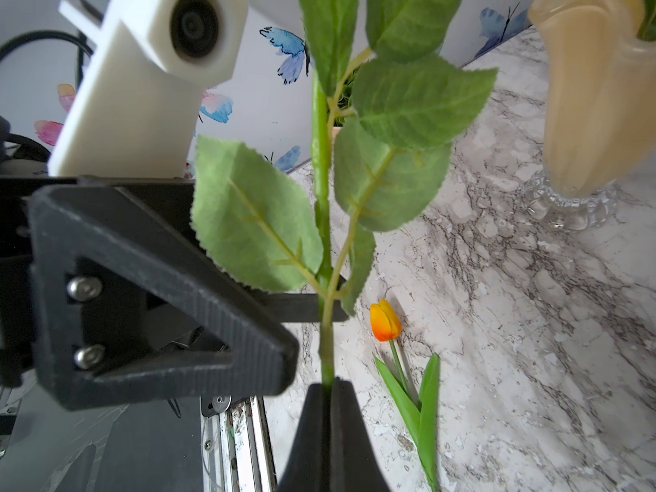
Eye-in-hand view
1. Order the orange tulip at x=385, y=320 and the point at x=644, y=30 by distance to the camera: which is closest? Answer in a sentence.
Of the orange tulip at x=385, y=320 and the point at x=644, y=30, the camera is closer to the point at x=644, y=30.
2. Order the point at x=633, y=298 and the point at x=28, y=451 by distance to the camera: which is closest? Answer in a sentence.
Of the point at x=633, y=298 and the point at x=28, y=451, the camera is closer to the point at x=633, y=298.
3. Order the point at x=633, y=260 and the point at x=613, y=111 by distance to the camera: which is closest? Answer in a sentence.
Of the point at x=633, y=260 and the point at x=613, y=111, the camera is closer to the point at x=613, y=111.
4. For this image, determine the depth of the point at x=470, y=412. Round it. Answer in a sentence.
The point at x=470, y=412 has a depth from the camera of 29 cm.
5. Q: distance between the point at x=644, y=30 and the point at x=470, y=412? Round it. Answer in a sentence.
In the real scene, the point at x=644, y=30 and the point at x=470, y=412 are separated by 30 cm, point to point.
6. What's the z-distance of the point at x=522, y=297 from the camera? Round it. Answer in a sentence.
The estimated depth of the point at x=522, y=297 from the camera is 31 cm.
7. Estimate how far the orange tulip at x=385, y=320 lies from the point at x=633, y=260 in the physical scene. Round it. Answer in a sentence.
Measured point to point, the point at x=633, y=260 and the orange tulip at x=385, y=320 are 26 cm apart.
